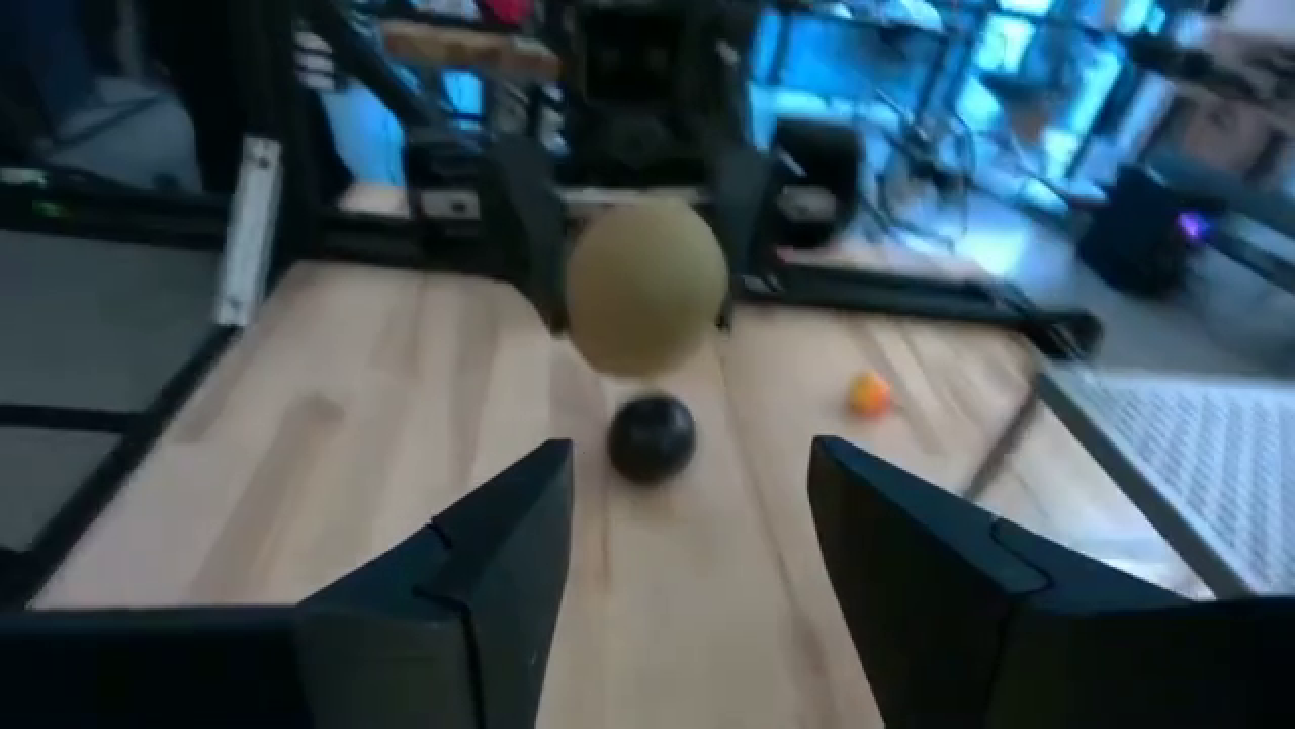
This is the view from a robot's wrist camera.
[INFO] true width of the black ball at (652, 438): 5 cm.
[INFO] distance camera to the fruit at (646, 284): 19 cm.
[INFO] the black ball at (652, 438) to the fruit at (646, 284) dist: 23 cm.
